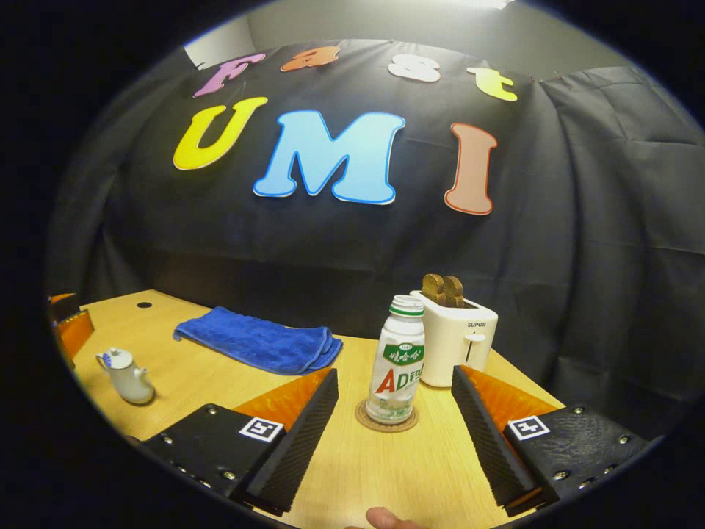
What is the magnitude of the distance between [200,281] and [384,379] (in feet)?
2.009

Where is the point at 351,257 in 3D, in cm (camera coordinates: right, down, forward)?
(-0.3, -1.9, 55.4)

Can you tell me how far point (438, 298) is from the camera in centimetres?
41.5

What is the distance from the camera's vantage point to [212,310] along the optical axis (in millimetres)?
527

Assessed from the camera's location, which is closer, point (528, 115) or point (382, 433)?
point (382, 433)

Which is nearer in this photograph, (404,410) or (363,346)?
(404,410)

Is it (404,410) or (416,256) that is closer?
(404,410)

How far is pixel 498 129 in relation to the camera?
50.0 centimetres

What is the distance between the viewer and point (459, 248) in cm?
55.2

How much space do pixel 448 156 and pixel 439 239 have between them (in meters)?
0.254

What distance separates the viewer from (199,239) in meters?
0.569

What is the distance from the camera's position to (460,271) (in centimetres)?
55.9

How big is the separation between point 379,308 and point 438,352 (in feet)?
0.806

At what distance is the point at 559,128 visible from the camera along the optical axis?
0.447 meters

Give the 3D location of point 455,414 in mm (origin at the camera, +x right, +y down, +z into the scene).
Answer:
(146, 265, 265)

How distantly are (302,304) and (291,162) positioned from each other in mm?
403

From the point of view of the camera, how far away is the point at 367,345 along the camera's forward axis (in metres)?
0.541
